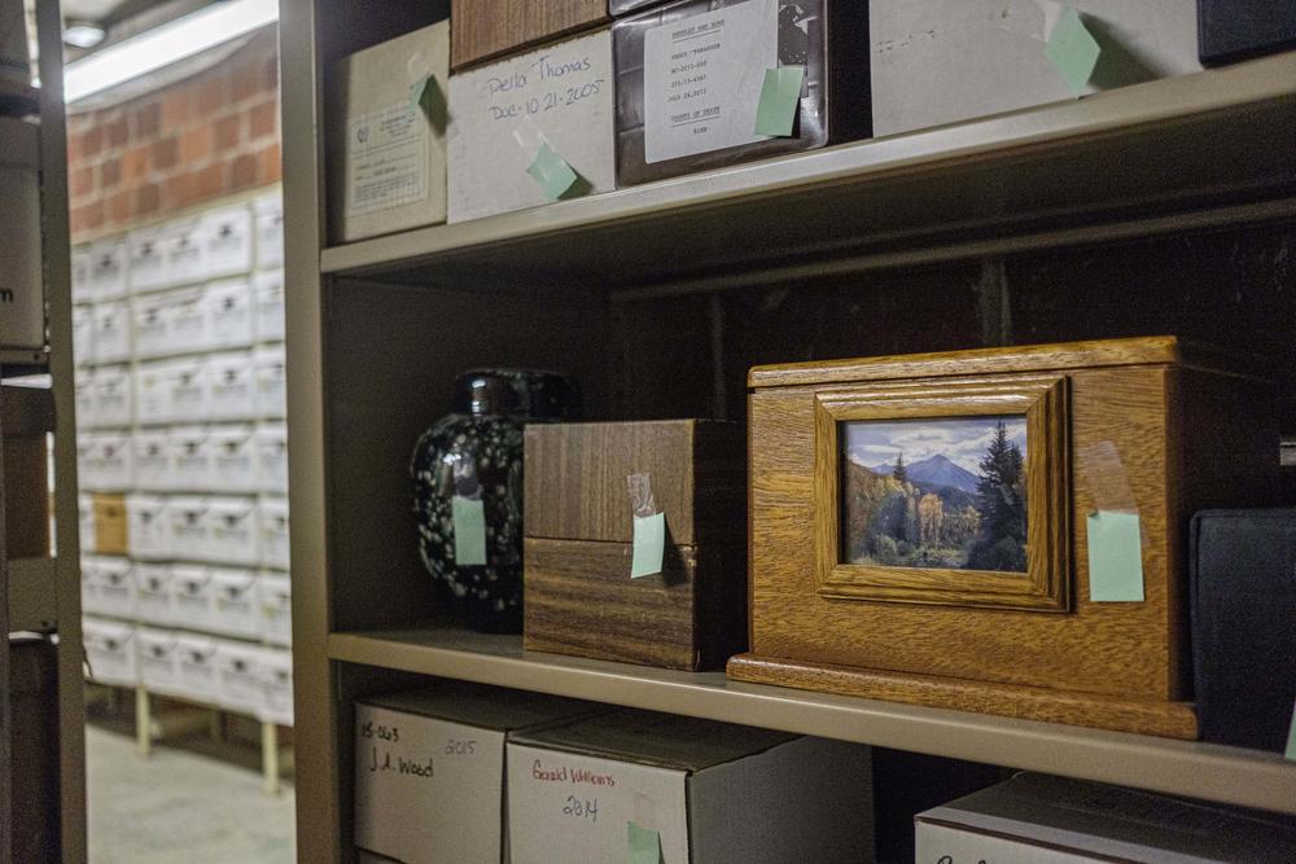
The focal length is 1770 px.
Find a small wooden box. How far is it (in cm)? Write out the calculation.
Location: (1020, 575)
Edges: (752, 564), (1277, 474)
Apparent size = √((1277 − 752)² + (564 − 474)²) = 533 px
Real size ≈ 33.2 cm
Depth = focal length × real size ÷ apparent size = 1770 × 33.2 ÷ 533 = 110.3 cm
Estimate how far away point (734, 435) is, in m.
1.270
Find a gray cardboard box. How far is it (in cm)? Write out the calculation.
Location: (390, 137)
Edges: (372, 236), (408, 34)
Apparent size = √((408 − 372)² + (236 − 34)²) = 205 px
Real size ≈ 16.4 cm
Depth = focal length × real size ÷ apparent size = 1770 × 16.4 ÷ 205 = 141.6 cm
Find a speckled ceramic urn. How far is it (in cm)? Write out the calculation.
Location: (482, 488)
Edges: (462, 615), (503, 369)
Apparent size = √((503 − 462)² + (615 − 369)²) = 249 px
Real size ≈ 20.0 cm
Depth = focal length × real size ÷ apparent size = 1770 × 20.0 ÷ 249 = 142.2 cm
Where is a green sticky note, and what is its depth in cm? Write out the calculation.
Location: (1115, 557)
Edges: (1112, 511), (1117, 601)
Apparent size = √((1117 − 1112)² + (601 − 511)²) = 90 px
Real size ≈ 5.4 cm
Depth = focal length × real size ÷ apparent size = 1770 × 5.4 ÷ 90 = 106.2 cm
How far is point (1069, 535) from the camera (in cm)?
106.5
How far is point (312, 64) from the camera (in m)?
1.446
